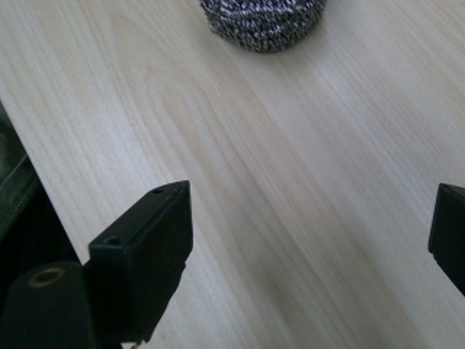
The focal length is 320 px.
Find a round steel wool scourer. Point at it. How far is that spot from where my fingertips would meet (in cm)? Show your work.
Where the fingertips would meet: pixel (304, 198), depth ≈ 11.2 cm
Round steel wool scourer: pixel (262, 25), depth ≈ 12.7 cm
Forward = object depth − fingertip depth = 12.7 − 11.2 = 1.5 cm
Right of the fingertips ≈ -1.6 cm
Down from the fingertips ≈ -6.9 cm
Straight-line distance = √(forward² + right² + down²) = √(1.5² + (-1.6)² + (-6.9)²) = 7.2 cm
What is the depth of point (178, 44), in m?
0.155
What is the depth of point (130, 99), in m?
0.151
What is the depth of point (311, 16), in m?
0.134
